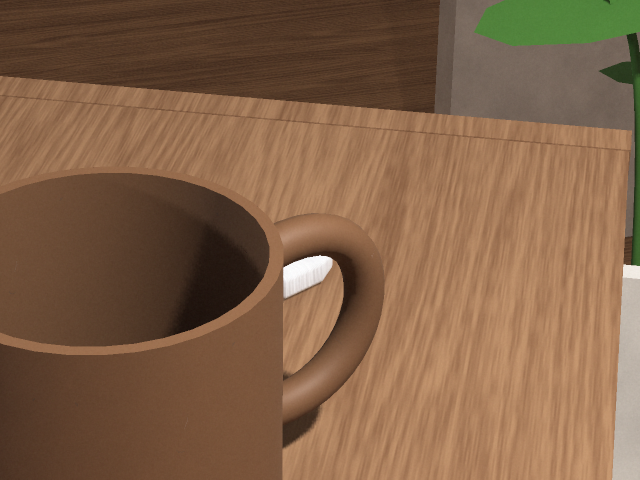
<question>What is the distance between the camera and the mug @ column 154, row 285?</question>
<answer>45.1 cm.</answer>
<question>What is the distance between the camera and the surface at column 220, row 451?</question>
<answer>39.8 cm.</answer>
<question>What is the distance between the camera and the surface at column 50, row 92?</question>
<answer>64.0 cm.</answer>
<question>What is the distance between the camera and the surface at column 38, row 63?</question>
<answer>331.1 cm.</answer>
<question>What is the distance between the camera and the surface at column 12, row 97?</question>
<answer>63.8 cm.</answer>
